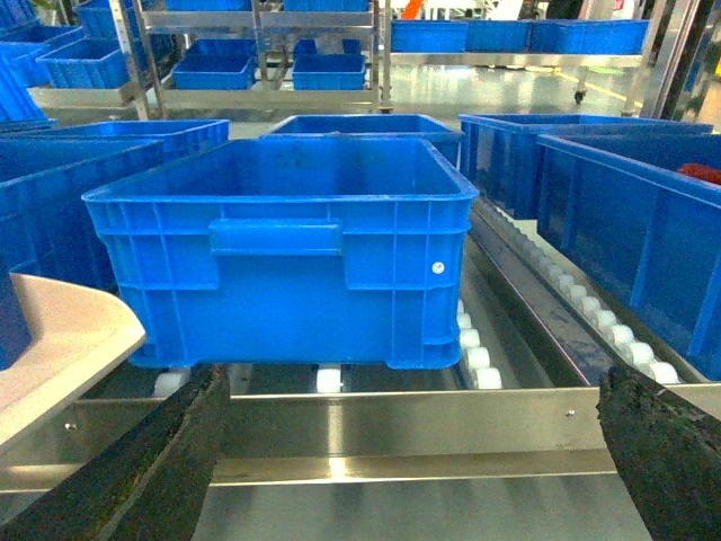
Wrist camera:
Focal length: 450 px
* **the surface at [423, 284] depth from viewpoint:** 38.2 cm
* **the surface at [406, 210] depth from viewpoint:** 35.3 cm
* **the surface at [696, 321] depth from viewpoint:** 42.1 cm
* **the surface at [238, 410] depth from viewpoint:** 36.4 cm
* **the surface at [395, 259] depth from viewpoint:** 37.1 cm
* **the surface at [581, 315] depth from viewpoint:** 55.7 cm
